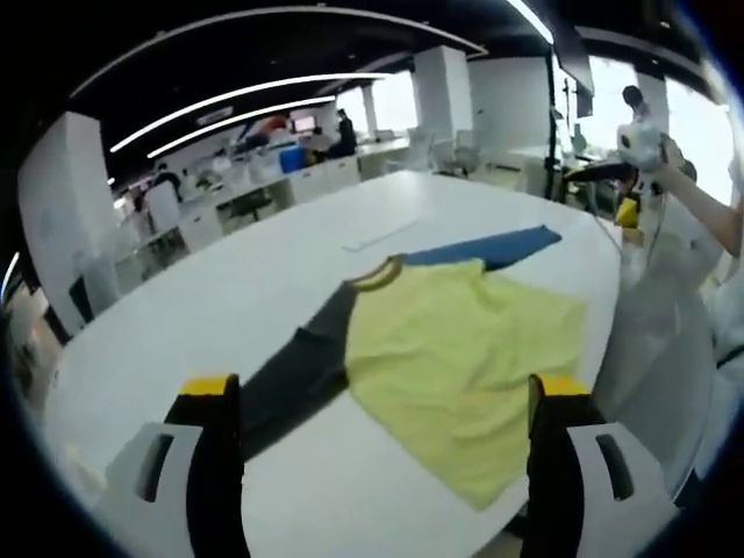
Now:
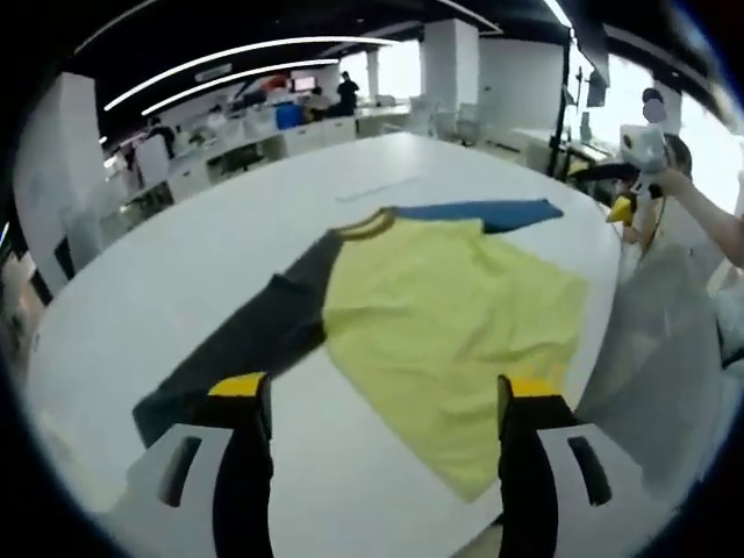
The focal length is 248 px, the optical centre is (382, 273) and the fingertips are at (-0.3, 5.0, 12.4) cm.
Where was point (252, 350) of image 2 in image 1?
[283, 399]
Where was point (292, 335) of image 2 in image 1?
[320, 383]
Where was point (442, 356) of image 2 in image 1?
[451, 390]
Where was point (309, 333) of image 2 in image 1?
[335, 380]
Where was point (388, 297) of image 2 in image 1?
[400, 343]
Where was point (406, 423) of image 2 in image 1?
[423, 449]
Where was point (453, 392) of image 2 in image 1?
[463, 420]
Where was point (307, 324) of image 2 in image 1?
[332, 372]
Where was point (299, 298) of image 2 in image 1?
[322, 348]
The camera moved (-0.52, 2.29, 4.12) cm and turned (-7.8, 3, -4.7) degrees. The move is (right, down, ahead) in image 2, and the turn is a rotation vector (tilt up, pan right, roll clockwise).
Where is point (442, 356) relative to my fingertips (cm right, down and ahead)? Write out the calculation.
Same point in image 1: (451, 390)
Lens distortion: too large to triangulate
Depth by eye ≈ 24.9 cm
Right of the camera ≈ 6.4 cm
Down from the camera ≈ 8.9 cm
From the fingertips = (right, down, depth) − fingertips = (6.4, 8.9, 24.9) − (-0.3, 5.0, 12.4) = (6.7, 3.9, 12.5) cm
Is that point where the fingertips would close? no
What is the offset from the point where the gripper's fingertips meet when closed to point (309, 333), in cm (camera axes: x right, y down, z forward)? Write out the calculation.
Same point in image 1: (335, 380)
Lens distortion: small
With the camera's turn undone = (335, 380) rotated by (7.8, -3, 4.7) degrees = (317, 338)
Shift in x = 317 − 309 = 8 px, too small to triangulate
Depth by eye ≈ 27.0 cm
Right of the camera ≈ -8.3 cm
Down from the camera ≈ 6.9 cm
From the fingertips = (right, down, depth) − fingertips = (-8.3, 6.9, 27.0) − (-0.3, 5.0, 12.4) = (-8.0, 1.9, 14.6) cm
Is that point where the fingertips would close? no
